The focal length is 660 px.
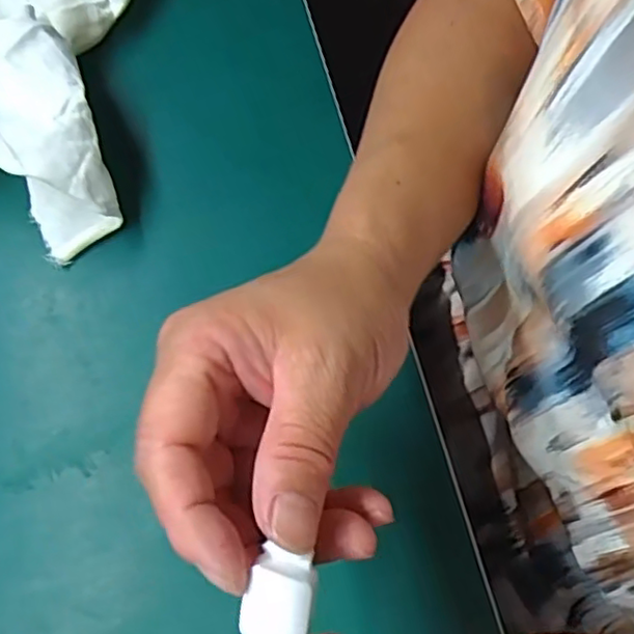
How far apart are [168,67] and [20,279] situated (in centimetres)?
16.5

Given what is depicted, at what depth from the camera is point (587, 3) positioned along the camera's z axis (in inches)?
8.19

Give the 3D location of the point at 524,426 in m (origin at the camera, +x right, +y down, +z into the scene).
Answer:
(0.091, 0.049, 0.300)

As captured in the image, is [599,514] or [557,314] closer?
[557,314]

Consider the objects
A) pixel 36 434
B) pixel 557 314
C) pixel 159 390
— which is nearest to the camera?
pixel 159 390

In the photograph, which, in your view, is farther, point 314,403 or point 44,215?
point 44,215

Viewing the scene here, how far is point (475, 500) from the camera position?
1.143ft

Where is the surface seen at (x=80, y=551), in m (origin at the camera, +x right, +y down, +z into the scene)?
(-0.104, 0.103, 0.288)

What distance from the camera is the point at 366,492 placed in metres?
0.205

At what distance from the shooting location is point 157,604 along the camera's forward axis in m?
0.282

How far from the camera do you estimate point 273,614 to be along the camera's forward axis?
171mm

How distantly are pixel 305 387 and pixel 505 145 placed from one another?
133 millimetres

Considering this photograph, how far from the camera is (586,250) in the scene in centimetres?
22.2

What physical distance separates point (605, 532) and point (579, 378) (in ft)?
0.212

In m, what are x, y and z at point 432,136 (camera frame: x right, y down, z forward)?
(0.045, -0.071, 0.264)

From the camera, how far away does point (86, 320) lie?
1.093ft

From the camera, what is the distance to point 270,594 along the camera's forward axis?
17.2 cm

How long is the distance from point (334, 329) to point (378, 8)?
180.6cm

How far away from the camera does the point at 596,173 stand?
0.216 m

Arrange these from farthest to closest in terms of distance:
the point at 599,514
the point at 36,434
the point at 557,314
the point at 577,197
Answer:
the point at 36,434
the point at 599,514
the point at 557,314
the point at 577,197

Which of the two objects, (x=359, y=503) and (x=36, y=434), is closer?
(x=359, y=503)

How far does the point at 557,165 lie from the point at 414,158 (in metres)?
0.054

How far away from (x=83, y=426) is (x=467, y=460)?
0.195 m
